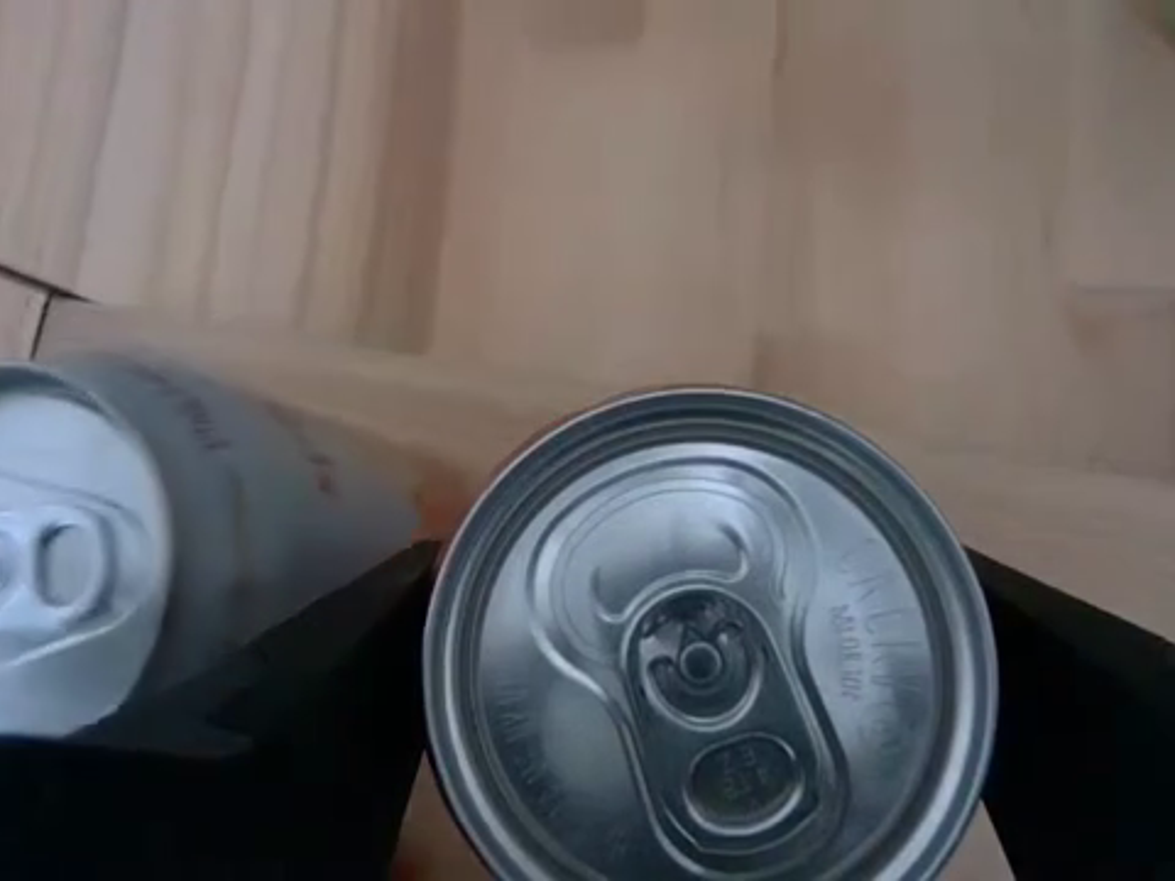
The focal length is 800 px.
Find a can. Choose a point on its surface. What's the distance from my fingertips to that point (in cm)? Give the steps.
Where the fingertips would meet: at (686, 587), depth: about 11.0 cm
Can: at (713, 693), depth: about 7.6 cm
Forward = object depth - fingertip depth = 7.6 - 11.0 = -3.4 cm
Right of the fingertips: about 0.0 cm
Down from the fingertips: about 0.5 cm
Distance = sqrt(forward^2 + right^2 + down^2) = sqrt((-3.4)^2 + 0.0^2 + 0.5^2) = 3.4 cm
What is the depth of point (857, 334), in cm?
25.4
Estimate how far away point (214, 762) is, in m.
0.054
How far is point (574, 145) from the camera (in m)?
0.277
